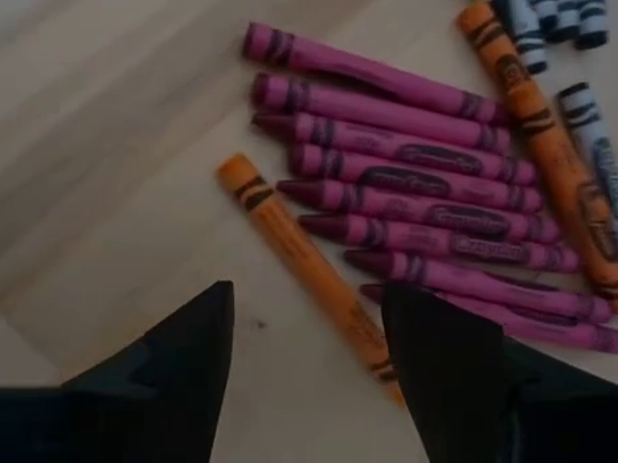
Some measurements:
- required lateral move for the orange crayon at (x=581, y=205): Right.
- gripper advance to level with the orange crayon at (x=581, y=205): 1.4 in.
